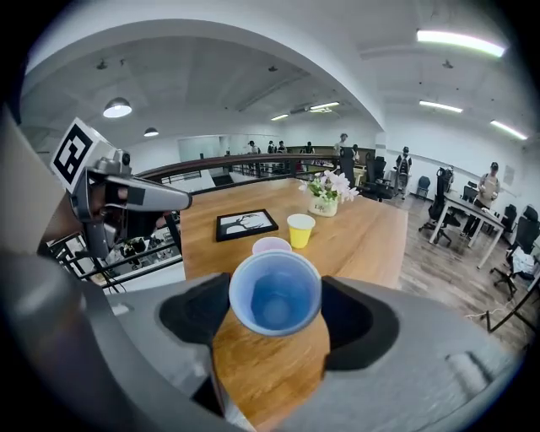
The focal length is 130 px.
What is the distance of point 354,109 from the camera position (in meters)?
3.76

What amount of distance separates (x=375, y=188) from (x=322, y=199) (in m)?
2.15

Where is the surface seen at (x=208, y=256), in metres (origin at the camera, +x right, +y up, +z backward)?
(-0.174, -0.117, -0.312)

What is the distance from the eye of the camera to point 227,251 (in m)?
0.33

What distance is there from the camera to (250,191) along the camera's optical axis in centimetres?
84.1

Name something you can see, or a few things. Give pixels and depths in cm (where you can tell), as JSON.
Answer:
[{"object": "pink cup", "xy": [272, 245], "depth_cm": 26.5}, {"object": "blue cup", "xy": [275, 294], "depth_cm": 10.5}, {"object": "far-off people", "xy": [406, 164]}]

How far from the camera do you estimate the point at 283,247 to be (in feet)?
0.83

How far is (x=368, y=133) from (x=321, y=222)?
5.80 meters

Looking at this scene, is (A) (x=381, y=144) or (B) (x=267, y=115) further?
(B) (x=267, y=115)

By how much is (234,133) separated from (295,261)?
6.46m

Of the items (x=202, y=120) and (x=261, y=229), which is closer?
(x=261, y=229)

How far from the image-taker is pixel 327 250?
334mm

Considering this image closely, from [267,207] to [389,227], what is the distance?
54.9cm

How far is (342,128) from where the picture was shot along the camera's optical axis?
447.9cm

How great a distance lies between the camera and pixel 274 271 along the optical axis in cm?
10.4

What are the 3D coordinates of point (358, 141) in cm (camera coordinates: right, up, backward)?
(347.2, 293.2, -425.5)

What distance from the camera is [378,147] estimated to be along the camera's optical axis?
3747mm

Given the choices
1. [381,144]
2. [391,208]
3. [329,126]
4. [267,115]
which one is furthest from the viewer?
[267,115]
